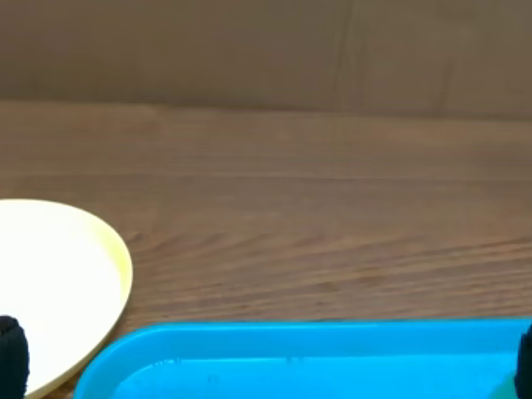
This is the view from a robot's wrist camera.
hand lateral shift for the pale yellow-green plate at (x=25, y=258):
17 cm left.
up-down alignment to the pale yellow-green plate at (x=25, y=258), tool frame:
14 cm down.
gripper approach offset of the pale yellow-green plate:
22 cm.
